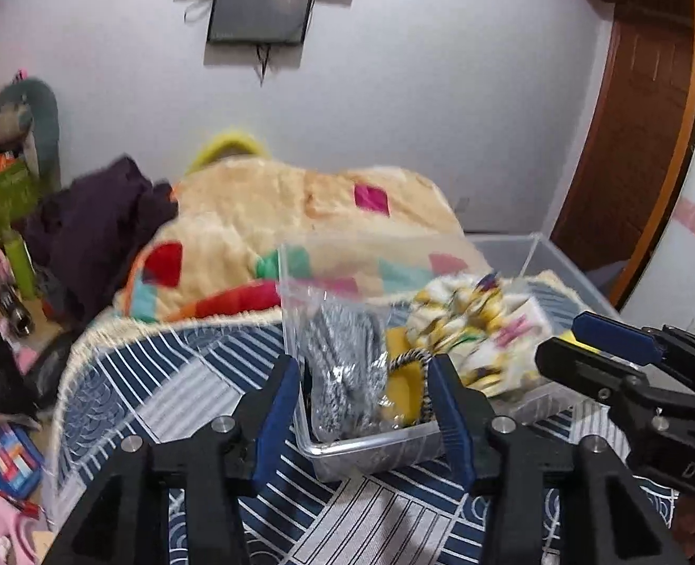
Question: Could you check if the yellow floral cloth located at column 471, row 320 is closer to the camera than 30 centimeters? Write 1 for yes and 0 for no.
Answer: 1

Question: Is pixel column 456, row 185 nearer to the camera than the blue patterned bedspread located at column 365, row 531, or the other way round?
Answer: the blue patterned bedspread located at column 365, row 531

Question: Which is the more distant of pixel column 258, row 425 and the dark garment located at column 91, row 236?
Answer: the dark garment located at column 91, row 236

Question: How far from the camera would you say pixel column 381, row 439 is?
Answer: 13 centimeters

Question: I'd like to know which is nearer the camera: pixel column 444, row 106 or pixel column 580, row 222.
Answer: pixel column 444, row 106

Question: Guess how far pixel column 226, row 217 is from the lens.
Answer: 59 centimeters

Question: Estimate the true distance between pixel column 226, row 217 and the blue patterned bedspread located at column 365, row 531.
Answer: 57 centimeters

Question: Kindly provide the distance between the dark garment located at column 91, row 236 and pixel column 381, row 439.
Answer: 56 centimeters

